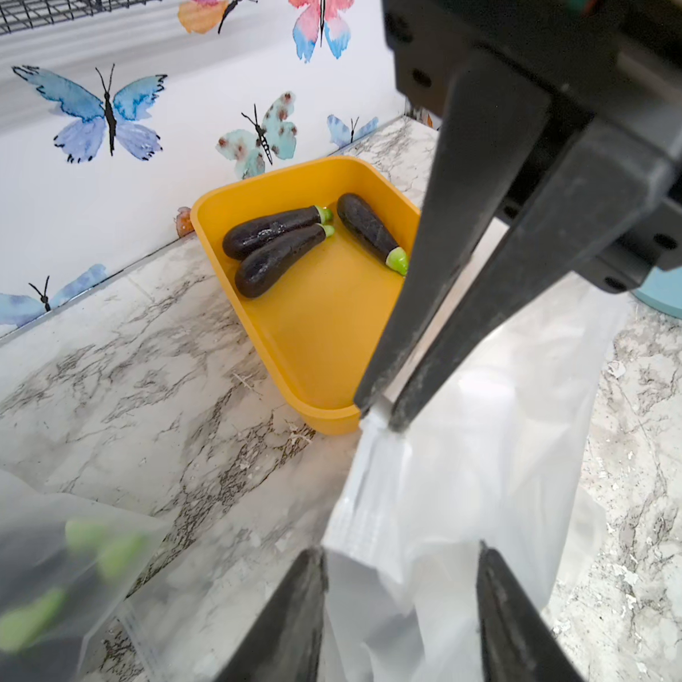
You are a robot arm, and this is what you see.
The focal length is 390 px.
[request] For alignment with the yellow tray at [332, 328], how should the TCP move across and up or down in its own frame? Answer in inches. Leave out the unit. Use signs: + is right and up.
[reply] -2.9, -4.2
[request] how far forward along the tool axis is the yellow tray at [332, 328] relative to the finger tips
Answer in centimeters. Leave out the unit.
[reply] 36.2
